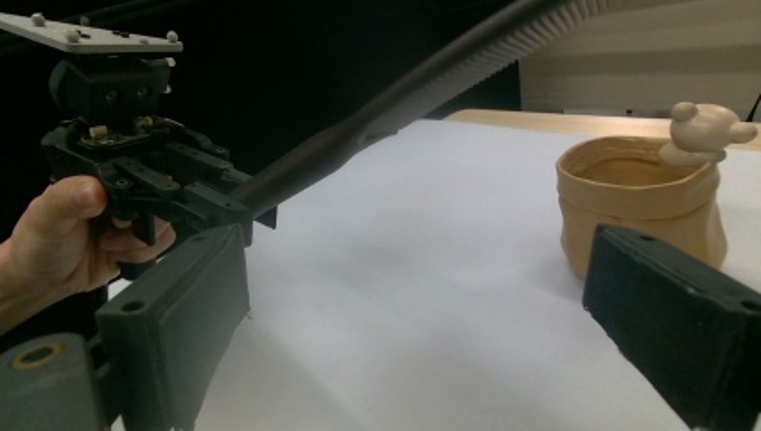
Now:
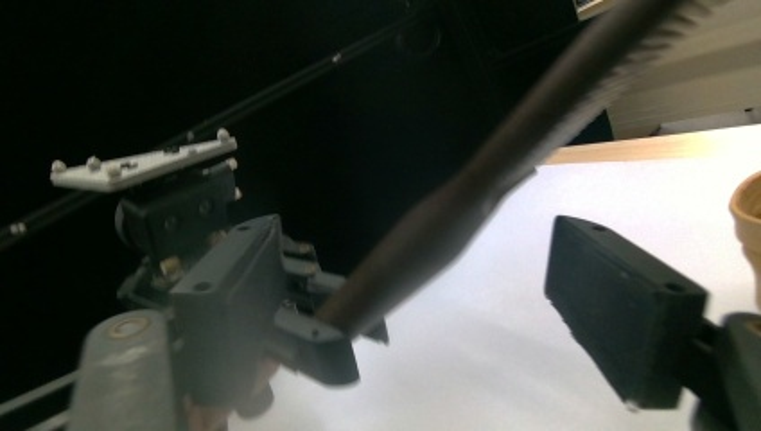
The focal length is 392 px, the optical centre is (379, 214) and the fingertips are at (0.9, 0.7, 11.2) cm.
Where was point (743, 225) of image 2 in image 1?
[563, 179]
